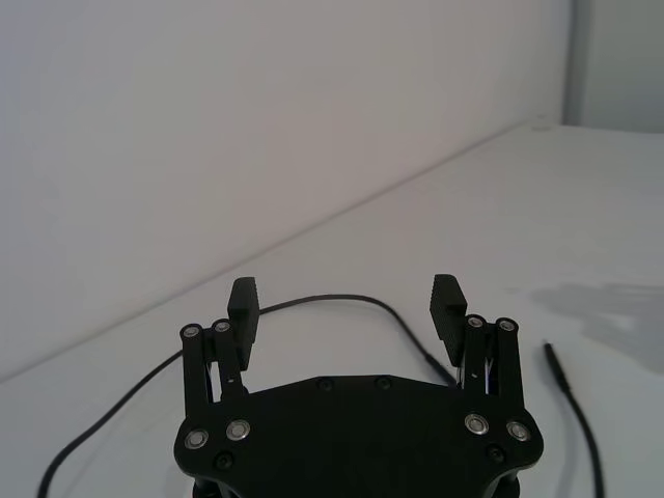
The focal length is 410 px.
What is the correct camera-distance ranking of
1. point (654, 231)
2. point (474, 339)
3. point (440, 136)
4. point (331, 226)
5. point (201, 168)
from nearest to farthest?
point (474, 339)
point (654, 231)
point (201, 168)
point (331, 226)
point (440, 136)

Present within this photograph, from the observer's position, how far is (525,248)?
1.364 feet

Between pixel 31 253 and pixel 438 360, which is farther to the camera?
pixel 31 253

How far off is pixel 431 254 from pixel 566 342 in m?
0.17

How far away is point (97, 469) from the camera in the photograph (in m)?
0.31

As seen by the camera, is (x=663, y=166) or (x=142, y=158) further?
(x=663, y=166)

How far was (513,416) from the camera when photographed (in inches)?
4.12

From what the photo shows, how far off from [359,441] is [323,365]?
253 millimetres

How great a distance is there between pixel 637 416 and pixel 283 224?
1.383ft

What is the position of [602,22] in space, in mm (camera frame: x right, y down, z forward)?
(489, -412, 729)

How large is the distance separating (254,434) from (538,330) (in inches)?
11.14

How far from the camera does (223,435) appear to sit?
103 mm

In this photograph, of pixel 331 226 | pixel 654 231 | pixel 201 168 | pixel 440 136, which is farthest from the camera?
pixel 440 136

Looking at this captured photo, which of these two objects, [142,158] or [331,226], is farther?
[331,226]

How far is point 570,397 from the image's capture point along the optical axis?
0.26 m

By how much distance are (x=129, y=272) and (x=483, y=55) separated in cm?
63.4

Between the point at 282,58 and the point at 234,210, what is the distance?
18.9 centimetres

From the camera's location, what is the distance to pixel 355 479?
0.09 m

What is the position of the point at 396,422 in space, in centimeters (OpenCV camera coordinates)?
(1.7, 4.4, 10.4)

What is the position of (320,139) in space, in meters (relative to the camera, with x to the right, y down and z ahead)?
(-0.015, -0.148, 0.545)

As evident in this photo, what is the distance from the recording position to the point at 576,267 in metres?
0.37

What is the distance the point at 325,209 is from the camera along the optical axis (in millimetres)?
588

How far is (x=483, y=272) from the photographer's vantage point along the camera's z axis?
15.75 inches
